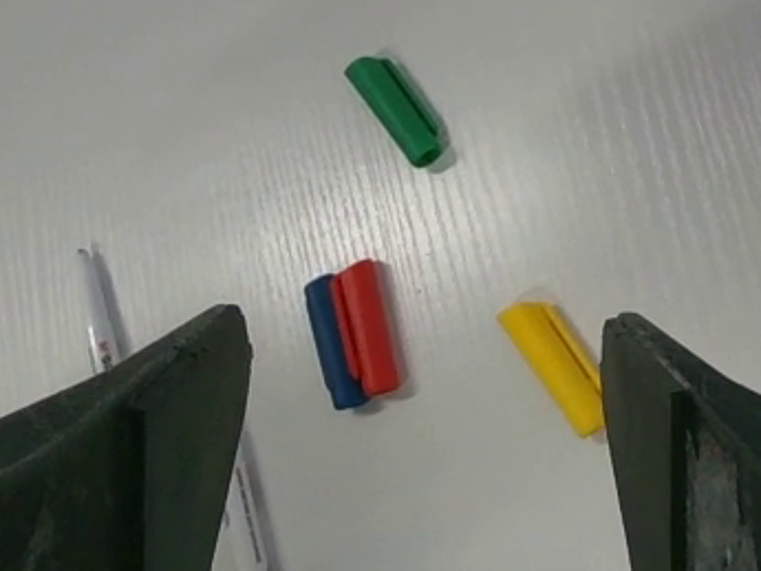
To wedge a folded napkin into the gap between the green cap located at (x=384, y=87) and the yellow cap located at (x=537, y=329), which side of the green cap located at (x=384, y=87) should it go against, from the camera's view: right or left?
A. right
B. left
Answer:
A. right
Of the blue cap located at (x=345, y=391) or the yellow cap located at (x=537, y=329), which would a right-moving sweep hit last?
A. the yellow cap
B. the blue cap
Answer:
A. the yellow cap
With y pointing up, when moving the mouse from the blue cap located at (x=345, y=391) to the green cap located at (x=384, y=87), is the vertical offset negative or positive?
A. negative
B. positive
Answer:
B. positive
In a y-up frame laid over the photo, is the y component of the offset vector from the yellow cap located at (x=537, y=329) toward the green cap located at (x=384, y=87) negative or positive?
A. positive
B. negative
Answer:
A. positive
